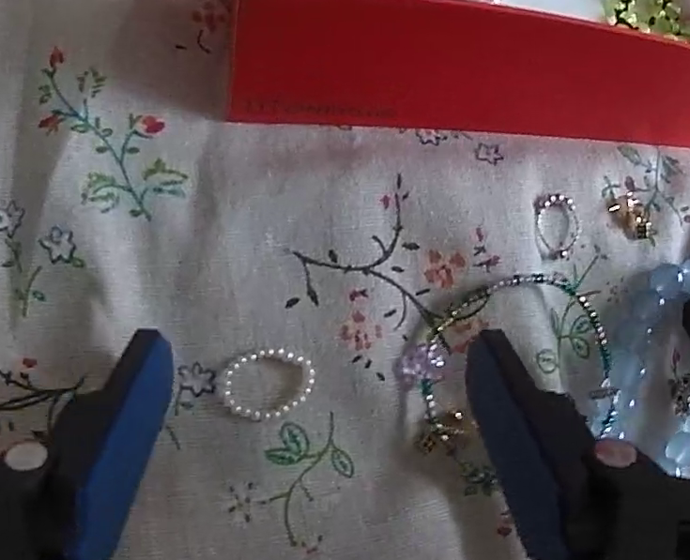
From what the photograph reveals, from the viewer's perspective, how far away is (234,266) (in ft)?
0.465

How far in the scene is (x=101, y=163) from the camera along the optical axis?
0.446 ft

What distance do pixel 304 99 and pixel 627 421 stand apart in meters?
0.136

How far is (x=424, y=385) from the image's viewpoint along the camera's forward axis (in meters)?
0.148

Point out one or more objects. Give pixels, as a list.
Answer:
- small pearl ring [265,385]

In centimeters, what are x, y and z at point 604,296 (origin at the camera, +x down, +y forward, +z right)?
(0.7, 16.6, 8.0)

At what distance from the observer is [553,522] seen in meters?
0.075

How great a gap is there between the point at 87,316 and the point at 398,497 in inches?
3.49

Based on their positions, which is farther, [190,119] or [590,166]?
[590,166]

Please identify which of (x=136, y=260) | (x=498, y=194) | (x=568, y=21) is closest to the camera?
(x=568, y=21)

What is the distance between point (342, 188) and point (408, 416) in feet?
0.205

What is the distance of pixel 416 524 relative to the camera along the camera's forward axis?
0.140 metres

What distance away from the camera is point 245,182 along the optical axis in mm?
147

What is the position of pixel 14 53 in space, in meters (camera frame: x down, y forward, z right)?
(-0.060, 0.132, -0.092)

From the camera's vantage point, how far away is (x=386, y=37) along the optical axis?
0.119m

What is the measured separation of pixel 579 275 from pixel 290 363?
0.090 m

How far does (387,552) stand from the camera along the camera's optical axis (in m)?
0.136

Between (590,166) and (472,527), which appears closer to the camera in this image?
(472,527)
